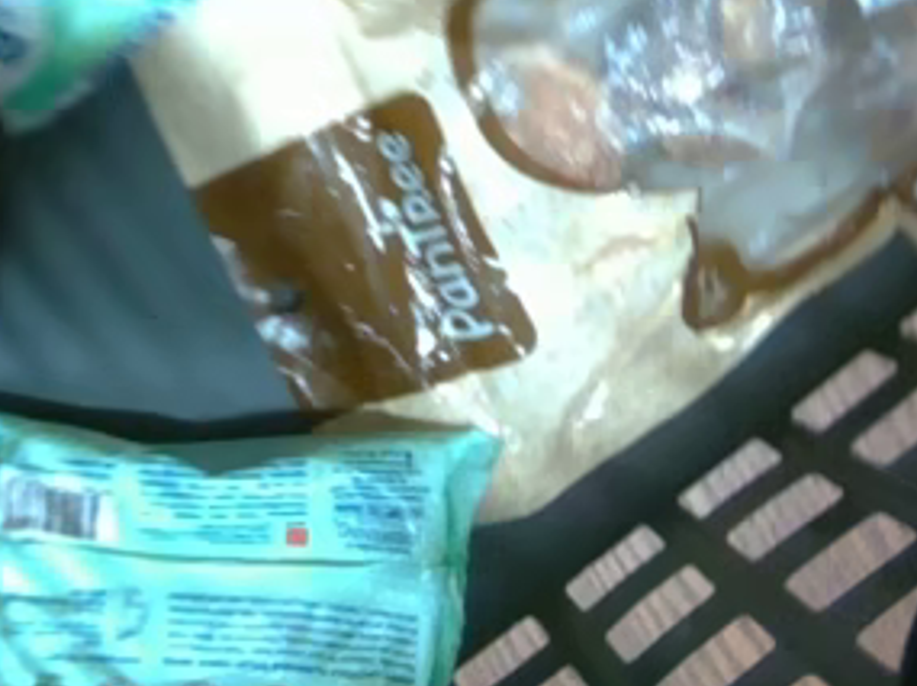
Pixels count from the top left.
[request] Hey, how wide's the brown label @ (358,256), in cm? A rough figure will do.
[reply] 6 cm
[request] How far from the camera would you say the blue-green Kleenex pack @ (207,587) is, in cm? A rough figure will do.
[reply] 25 cm
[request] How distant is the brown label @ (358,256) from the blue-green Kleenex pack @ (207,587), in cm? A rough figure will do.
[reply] 9 cm
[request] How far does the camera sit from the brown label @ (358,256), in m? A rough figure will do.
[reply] 0.25 m
